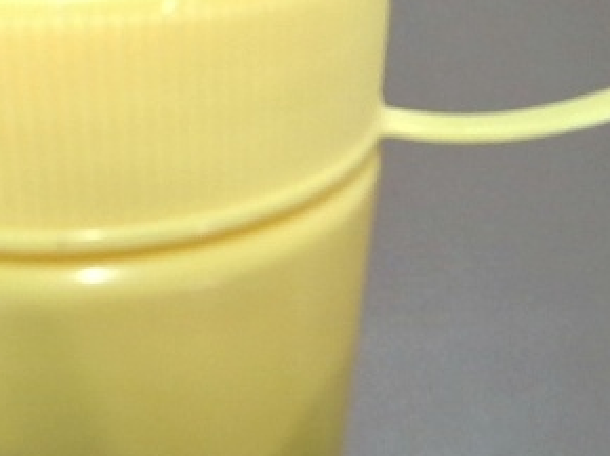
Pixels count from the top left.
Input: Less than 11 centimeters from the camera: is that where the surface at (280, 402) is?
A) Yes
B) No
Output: A) Yes
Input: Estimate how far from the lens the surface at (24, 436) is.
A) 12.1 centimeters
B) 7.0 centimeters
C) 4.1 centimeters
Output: B) 7.0 centimeters
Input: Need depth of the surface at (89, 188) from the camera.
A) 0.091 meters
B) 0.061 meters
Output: B) 0.061 meters
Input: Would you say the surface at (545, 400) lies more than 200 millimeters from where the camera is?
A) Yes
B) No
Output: A) Yes
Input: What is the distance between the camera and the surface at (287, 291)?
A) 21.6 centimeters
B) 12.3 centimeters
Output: B) 12.3 centimeters
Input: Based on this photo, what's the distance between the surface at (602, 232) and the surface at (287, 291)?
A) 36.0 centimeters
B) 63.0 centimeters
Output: A) 36.0 centimeters
